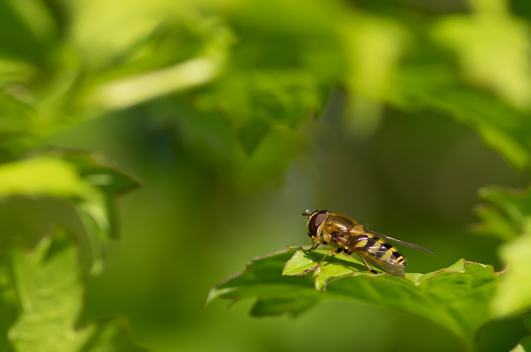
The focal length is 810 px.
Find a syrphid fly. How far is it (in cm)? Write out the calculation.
Pixel: (356, 241)
Edges: (303, 215), (434, 252)
Size in pixels = sqrt((434 - 303)**2 + (252 - 215)**2) = 136 px
Actual size ~ 1.2 cm
Depth = focal length * actual size / size in pixels = 810 * 1.2 / 136 = 7.1 cm
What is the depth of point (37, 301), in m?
0.060
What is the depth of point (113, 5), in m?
0.074
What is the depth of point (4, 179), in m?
0.063
